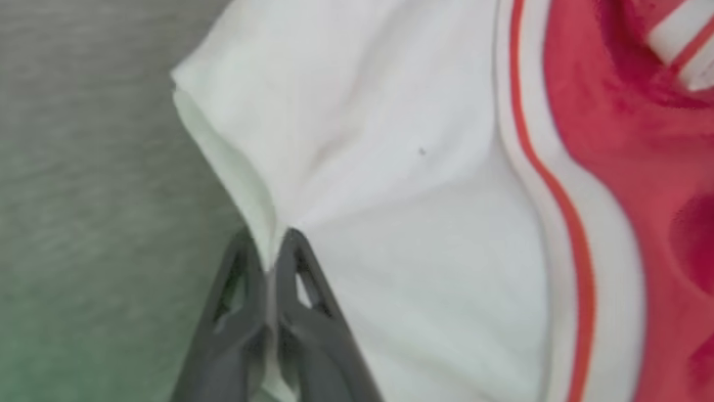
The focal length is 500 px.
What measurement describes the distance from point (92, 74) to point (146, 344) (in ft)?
0.199

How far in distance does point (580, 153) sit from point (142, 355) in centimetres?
13.5

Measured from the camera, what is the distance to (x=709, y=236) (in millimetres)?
173

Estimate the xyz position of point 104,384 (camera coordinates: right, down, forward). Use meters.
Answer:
(-0.051, 0.038, 0.098)

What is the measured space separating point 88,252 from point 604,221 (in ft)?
0.446

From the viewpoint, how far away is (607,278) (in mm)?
150

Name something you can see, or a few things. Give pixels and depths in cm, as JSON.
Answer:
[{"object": "garment", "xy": [417, 119], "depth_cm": 13.5}]

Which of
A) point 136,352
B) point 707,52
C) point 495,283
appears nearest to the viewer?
point 136,352

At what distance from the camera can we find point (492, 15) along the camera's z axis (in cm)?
15.5

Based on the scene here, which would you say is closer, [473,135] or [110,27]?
[110,27]

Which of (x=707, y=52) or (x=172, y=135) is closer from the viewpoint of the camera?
(x=172, y=135)

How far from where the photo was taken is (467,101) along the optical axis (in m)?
0.146

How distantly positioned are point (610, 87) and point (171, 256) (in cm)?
14.8

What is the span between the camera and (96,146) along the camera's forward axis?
0.103 meters

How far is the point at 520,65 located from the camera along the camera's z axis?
0.157m

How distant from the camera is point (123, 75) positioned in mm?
107

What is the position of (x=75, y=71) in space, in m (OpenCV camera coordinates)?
(-0.062, -0.029, 0.102)

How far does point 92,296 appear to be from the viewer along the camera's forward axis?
0.099m
